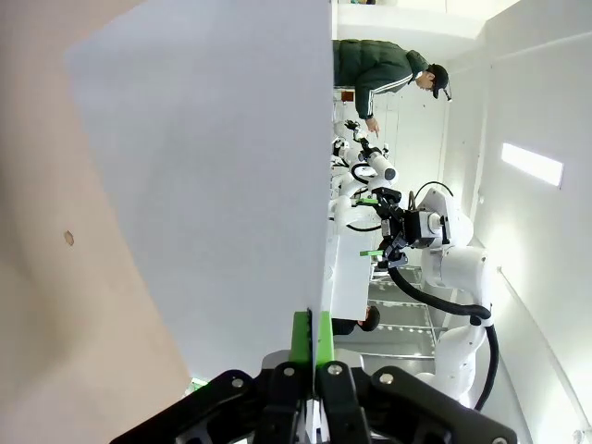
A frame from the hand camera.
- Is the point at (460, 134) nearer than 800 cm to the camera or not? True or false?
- true
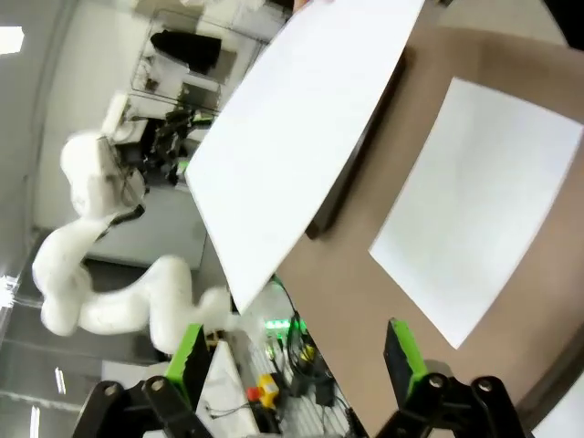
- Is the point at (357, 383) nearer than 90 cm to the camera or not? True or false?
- true
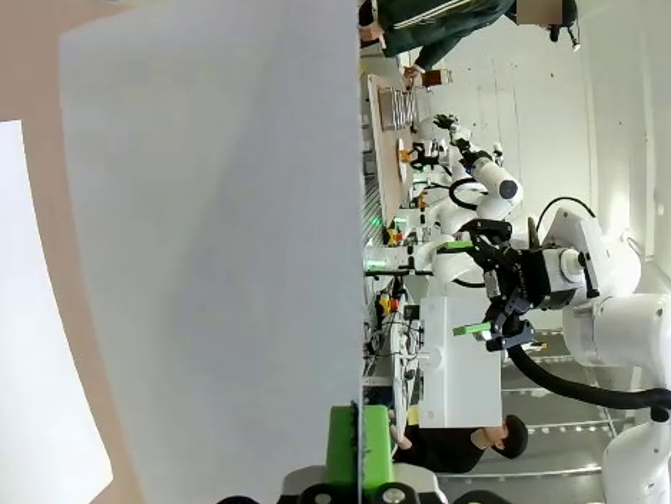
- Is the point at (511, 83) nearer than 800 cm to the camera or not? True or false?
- true
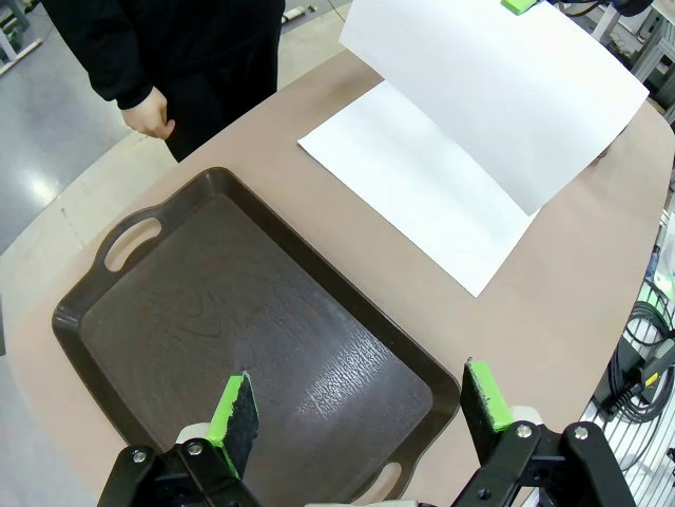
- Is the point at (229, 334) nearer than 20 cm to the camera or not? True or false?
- false
